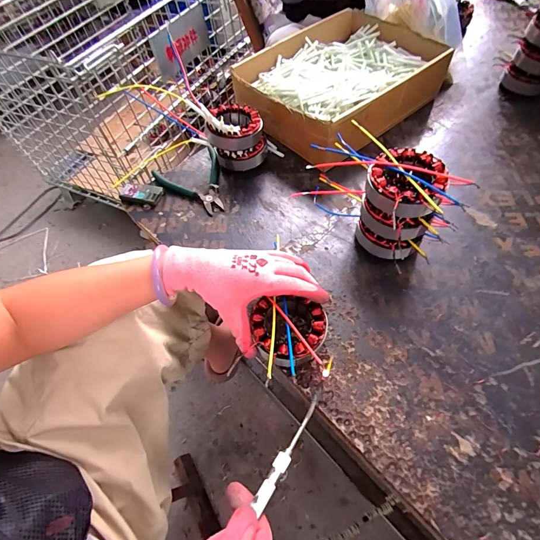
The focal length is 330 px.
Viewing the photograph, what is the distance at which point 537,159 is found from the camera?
53.5 centimetres

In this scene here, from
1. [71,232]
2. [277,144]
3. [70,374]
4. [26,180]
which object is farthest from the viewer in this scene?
[26,180]

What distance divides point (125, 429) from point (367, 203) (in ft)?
1.332

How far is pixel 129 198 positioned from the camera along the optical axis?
0.534 m

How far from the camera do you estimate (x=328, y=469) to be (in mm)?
788

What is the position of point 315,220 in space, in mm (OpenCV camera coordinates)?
(68, -74, 497)

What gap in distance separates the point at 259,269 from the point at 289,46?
1.617 feet

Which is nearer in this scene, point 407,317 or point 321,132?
point 407,317

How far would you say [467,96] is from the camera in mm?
637

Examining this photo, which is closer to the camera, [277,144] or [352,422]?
[352,422]

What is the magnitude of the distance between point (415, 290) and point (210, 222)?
306 millimetres

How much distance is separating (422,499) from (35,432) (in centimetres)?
40.6

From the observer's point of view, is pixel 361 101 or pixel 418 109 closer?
pixel 361 101

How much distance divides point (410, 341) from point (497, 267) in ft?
0.542

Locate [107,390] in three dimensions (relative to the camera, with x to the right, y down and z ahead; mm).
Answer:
(-188, 140, 379)

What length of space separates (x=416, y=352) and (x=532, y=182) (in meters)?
0.355

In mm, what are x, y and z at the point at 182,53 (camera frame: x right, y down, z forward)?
(-273, -675, 1031)

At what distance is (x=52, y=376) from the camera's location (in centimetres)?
37.6

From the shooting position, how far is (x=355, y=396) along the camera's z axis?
0.356 m

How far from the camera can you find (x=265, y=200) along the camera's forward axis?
521 mm

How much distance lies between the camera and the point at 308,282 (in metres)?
0.370

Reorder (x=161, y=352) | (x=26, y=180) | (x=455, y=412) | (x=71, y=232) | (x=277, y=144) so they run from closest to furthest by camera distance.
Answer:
(x=455, y=412)
(x=161, y=352)
(x=277, y=144)
(x=71, y=232)
(x=26, y=180)

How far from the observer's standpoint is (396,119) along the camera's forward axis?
58.5 centimetres
